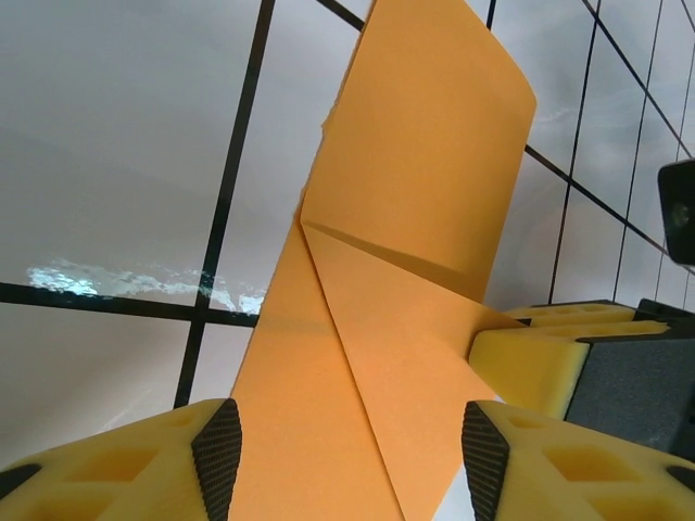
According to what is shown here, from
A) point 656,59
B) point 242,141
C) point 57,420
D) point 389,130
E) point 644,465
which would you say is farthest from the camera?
point 656,59

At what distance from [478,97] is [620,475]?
159 mm

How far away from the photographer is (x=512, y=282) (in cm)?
21.4

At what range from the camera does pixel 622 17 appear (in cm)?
27.7

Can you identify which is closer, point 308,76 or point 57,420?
point 57,420

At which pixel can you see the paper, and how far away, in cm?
(350, 457), 15.3 cm

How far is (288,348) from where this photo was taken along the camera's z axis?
0.132 m

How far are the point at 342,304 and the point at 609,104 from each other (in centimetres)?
24.6

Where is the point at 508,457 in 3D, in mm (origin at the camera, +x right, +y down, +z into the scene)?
(27, 32, 70)

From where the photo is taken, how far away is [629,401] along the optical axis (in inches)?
5.22

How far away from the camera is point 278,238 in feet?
0.417

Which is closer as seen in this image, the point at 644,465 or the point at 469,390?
the point at 644,465

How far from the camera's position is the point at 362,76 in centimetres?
14.2

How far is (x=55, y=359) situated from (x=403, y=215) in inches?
4.52

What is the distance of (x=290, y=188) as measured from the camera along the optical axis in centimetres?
12.8

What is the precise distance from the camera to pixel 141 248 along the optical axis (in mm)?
103

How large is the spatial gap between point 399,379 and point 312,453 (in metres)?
0.041

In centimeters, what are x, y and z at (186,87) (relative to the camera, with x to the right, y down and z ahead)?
(-4.0, -4.4, 10.7)
